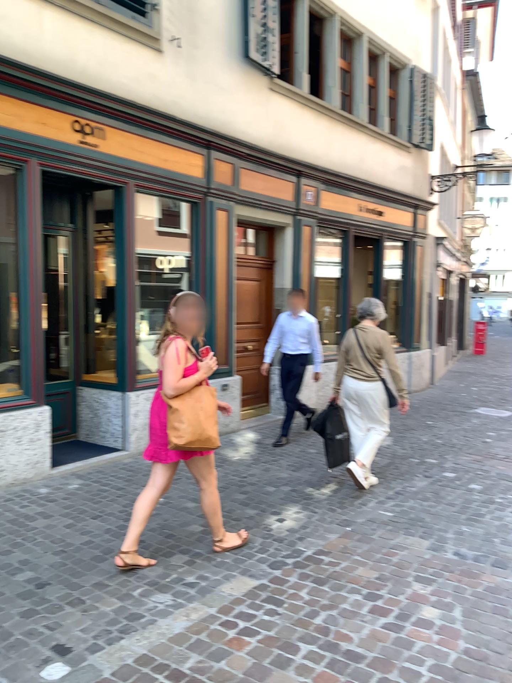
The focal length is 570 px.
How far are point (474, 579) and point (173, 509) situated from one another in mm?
2146

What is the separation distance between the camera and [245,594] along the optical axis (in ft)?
10.2

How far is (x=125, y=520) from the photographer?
4.09 m

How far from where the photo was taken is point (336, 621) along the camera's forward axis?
112 inches

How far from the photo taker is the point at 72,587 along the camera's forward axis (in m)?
3.17

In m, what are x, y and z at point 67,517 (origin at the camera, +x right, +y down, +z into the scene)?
(-1.37, 1.28, 4.10)

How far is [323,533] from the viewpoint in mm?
3941

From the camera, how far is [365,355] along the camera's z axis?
4.87 metres

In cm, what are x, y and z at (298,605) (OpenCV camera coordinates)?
(22, 139, 299)

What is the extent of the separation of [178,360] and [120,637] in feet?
4.83

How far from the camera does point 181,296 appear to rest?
11.3ft

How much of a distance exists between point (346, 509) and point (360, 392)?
101 centimetres

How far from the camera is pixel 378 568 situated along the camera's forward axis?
3.41 meters

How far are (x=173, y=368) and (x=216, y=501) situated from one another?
91cm

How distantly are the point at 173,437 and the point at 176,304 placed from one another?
80 cm

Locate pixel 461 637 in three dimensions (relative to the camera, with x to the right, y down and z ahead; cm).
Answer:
(97, 141, 271)

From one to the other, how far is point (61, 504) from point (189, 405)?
1.76 meters

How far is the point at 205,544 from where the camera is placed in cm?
372
